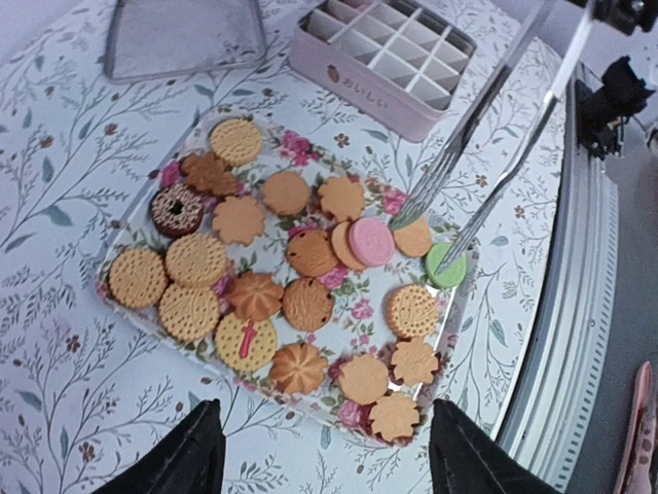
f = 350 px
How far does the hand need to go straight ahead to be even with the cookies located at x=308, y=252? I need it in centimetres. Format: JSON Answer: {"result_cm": 19.1}
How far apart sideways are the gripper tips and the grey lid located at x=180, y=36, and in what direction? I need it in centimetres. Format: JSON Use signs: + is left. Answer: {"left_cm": 17.1}
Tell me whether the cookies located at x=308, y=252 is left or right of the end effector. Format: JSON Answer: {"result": "left"}
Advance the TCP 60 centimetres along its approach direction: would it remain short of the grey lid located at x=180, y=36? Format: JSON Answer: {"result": false}
